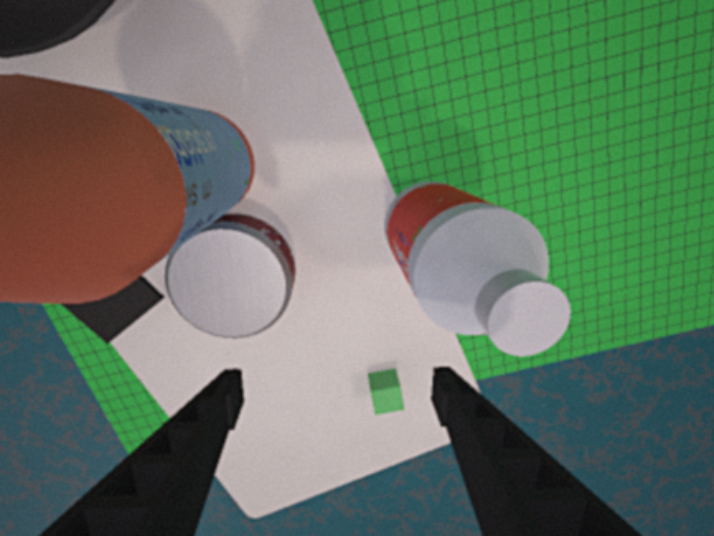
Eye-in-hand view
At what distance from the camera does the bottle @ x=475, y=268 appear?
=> 6.0 in
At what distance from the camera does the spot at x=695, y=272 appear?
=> 11.9 in
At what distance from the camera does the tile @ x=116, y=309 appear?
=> 10.8 in
